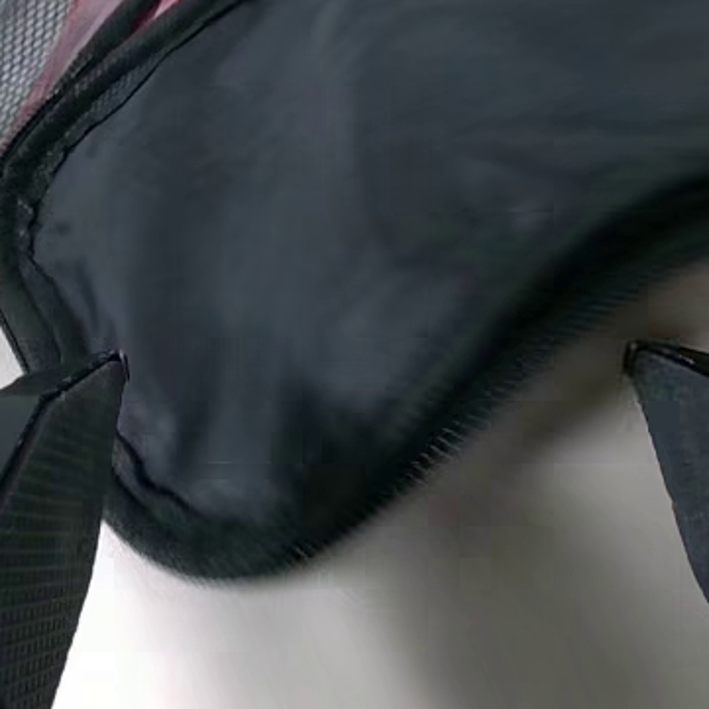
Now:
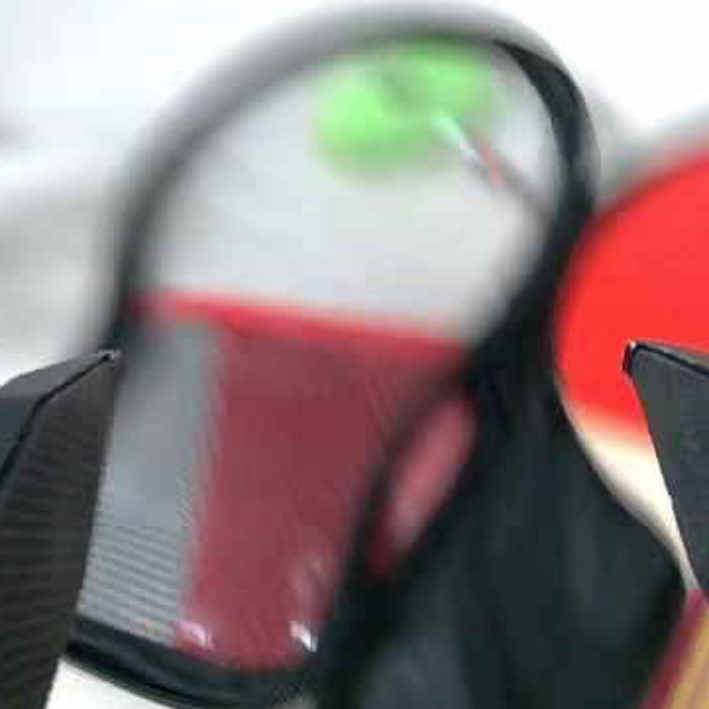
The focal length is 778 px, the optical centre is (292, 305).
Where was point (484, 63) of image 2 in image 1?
out of view
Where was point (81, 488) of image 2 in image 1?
on the gripper
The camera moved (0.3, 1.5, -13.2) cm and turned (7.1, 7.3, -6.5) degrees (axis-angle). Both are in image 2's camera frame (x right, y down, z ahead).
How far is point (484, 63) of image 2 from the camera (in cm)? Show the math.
Match in image 1: out of view, so can't triangulate
Depth ≈ 30.6 cm
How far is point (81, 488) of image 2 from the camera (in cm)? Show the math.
Match in image 1: it moves with the camera, so can't triangulate
Depth ≈ 9.0 cm
